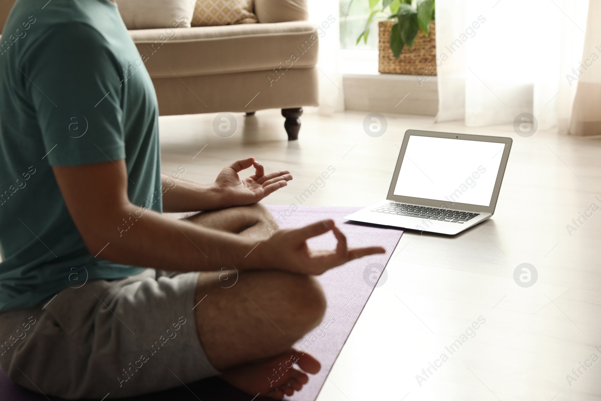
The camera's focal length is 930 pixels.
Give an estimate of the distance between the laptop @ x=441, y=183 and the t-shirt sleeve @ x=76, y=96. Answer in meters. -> 1.24 m
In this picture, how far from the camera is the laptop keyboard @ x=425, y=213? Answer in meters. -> 2.52 m
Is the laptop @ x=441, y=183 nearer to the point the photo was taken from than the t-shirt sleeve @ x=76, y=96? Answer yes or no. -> no
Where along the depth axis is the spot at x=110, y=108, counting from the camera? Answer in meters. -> 1.62 m
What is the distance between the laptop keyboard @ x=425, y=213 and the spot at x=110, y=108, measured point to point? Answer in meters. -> 1.14 m
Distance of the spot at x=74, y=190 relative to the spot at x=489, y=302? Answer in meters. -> 0.97 m
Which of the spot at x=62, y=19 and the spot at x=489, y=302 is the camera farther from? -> the spot at x=489, y=302
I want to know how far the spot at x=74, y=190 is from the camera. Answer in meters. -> 1.61 m
